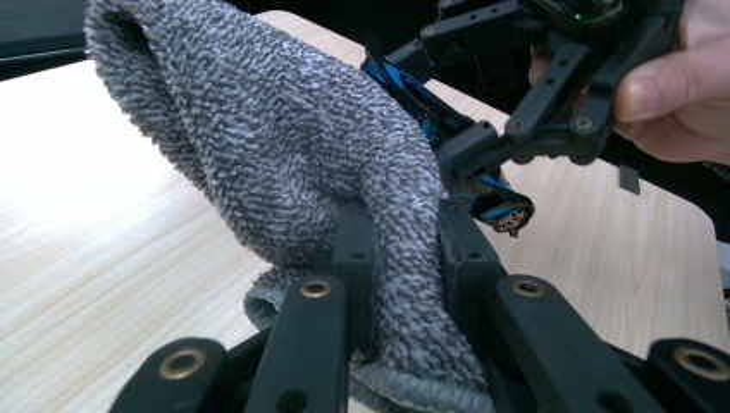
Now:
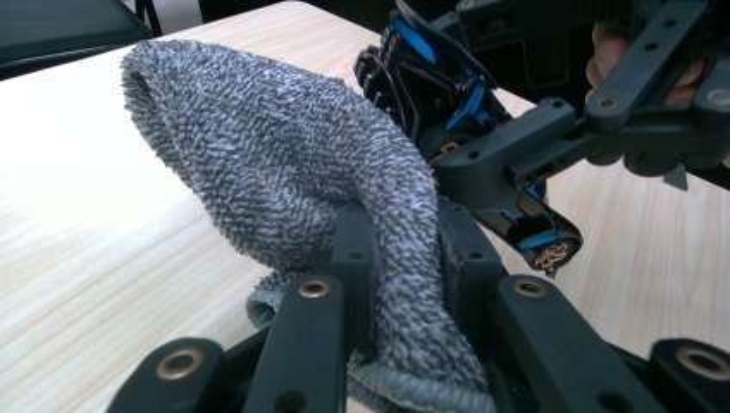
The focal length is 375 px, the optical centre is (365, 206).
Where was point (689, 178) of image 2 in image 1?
[641, 183]
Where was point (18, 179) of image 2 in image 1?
[14, 180]
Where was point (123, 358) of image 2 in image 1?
[123, 346]
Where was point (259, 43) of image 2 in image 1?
hidden
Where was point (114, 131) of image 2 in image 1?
[107, 134]
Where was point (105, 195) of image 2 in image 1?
[101, 195]
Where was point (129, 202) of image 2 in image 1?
[125, 201]
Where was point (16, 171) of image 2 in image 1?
[12, 171]
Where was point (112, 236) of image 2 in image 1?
[109, 234]
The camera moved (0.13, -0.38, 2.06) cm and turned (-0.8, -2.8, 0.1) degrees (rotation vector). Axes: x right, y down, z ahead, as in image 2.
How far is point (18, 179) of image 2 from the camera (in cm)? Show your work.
In image 1: (14, 180)
Lens distortion: small
With the camera's turn undone = (14, 180) rotated by (0.8, 2.8, -0.1) degrees = (47, 177)
Shift in x = 47 − 18 = 29 px
Pixels from centre = 47 − 365 = -318 px
Depth = (focal length × move right − pixels from centre × move ahead) / shift = (375 × 0.13 − (-318) × 2.06) / 29 = (48.75 − (-655.08)) / 29 = 703.83 / 29 = 24.3 cm
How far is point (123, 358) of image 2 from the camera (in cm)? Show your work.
In image 1: (123, 346)
Lens distortion: small
With the camera's turn undone = (123, 346) rotated by (0.8, 2.8, -0.1) degrees = (150, 336)
Shift in x = 150 − 123 = 27 px
Pixels from centre = 150 − 365 = -215 px
Depth = (focal length × move right − pixels from centre × move ahead) / shift = (375 × 0.13 − (-215) × 2.06) / 27 = (48.75 − (-442.9)) / 27 = 491.65 / 27 = 18.2 cm
